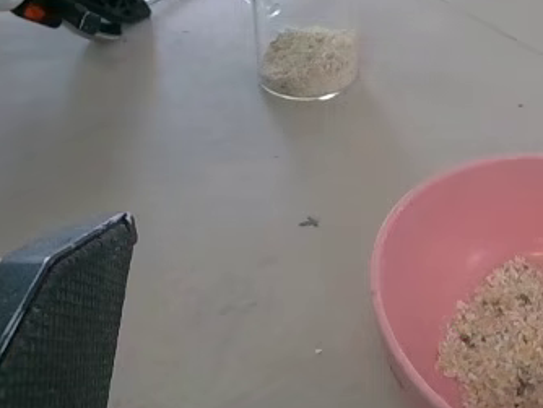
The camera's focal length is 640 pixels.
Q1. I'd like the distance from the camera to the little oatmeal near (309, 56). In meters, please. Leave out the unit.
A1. 0.377

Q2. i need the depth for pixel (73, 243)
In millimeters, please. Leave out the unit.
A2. 82

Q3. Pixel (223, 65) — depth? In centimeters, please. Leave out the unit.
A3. 42.8

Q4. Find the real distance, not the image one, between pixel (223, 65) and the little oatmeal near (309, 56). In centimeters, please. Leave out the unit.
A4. 7.5

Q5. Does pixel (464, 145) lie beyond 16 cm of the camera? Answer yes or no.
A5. yes

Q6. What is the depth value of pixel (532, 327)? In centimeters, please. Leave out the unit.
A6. 24.2

